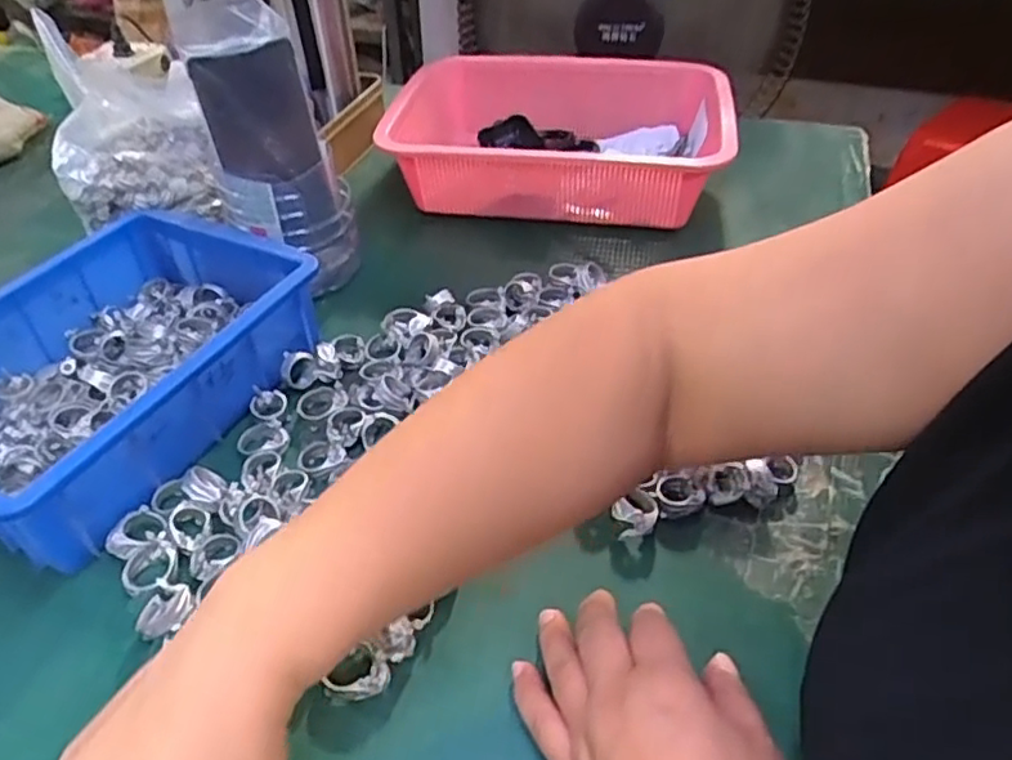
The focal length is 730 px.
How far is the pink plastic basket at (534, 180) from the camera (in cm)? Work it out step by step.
Endpoints: (373, 132), (738, 151)
Physical span ~ 34.6 cm
Span in pixels = sqrt((738 - 373)**2 + (151 - 132)**2) = 365 px
Depth = focal length * physical span / span in pixels = 730 * 34.6 / 365 = 69.2 cm
